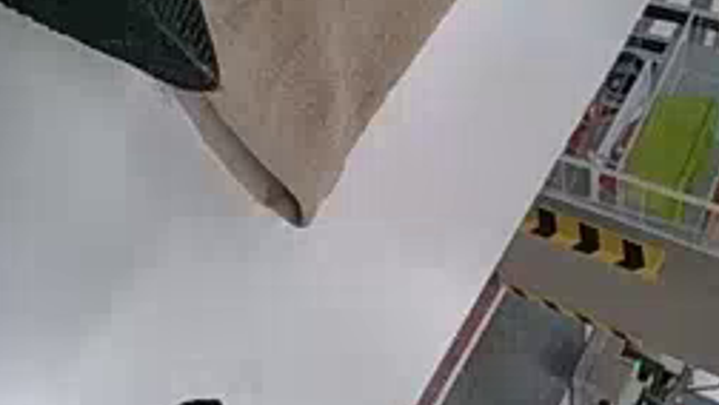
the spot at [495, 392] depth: 3985 mm
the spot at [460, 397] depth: 3405 mm
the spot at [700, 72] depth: 2122 mm
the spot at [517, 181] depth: 639 mm
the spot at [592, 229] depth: 2372 mm
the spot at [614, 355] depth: 6747 mm
